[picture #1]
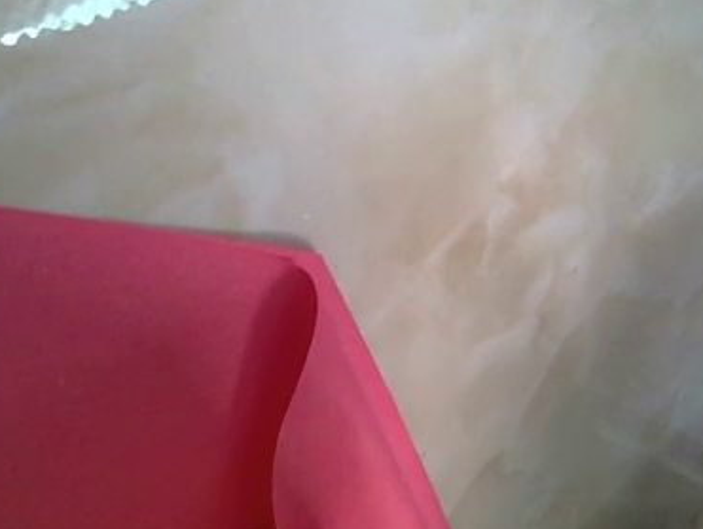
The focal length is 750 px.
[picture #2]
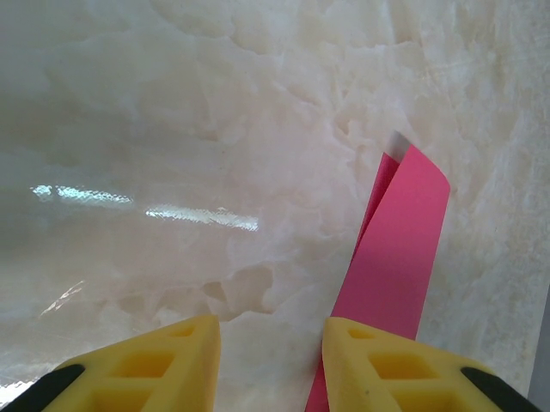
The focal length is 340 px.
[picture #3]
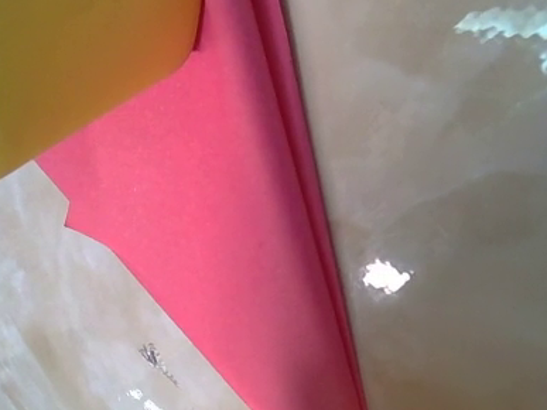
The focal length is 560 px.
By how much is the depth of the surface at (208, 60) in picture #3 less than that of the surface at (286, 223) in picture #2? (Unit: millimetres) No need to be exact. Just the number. 94
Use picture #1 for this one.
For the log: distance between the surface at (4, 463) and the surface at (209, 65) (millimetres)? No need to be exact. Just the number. 41
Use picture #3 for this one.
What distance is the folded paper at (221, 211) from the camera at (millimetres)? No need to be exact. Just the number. 94
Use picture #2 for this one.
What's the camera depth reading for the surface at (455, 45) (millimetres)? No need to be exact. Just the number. 261
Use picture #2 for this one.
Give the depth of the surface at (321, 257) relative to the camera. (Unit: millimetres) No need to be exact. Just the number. 199
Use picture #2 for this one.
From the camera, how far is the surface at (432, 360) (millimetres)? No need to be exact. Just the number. 66
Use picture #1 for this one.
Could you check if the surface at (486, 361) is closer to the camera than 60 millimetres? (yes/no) No.
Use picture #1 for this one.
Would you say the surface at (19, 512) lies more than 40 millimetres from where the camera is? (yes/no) Yes.
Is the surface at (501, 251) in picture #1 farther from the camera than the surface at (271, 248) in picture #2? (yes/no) No.
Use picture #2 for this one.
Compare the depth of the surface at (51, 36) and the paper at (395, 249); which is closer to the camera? surface at (51, 36)
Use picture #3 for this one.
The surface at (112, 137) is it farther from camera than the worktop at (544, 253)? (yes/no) Yes.
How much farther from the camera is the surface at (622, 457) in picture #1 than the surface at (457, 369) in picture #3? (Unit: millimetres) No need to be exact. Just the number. 78
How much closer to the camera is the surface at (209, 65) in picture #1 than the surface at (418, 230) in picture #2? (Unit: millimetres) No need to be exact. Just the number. 191
